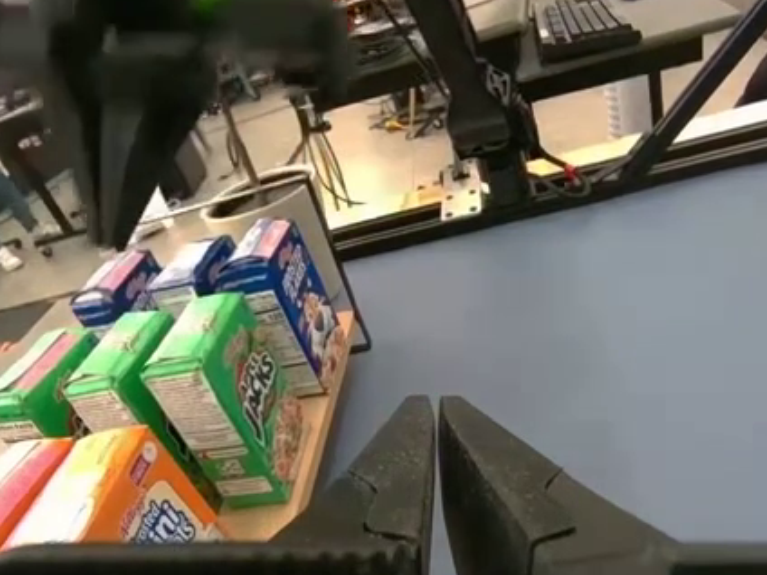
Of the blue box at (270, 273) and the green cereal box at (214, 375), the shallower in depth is the green cereal box.
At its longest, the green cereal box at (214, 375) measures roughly 5.2 in.
